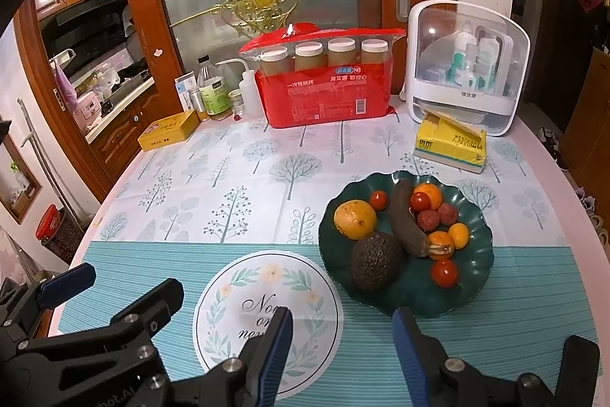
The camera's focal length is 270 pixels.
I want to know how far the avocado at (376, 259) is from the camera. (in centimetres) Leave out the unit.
29.2

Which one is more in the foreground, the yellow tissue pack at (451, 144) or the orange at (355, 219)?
orange

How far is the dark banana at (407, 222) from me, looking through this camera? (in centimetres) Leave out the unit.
33.3

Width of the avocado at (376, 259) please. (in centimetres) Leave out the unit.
6.7

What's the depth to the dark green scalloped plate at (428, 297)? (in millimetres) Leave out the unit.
306

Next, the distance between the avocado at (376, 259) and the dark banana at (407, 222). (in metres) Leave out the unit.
0.075

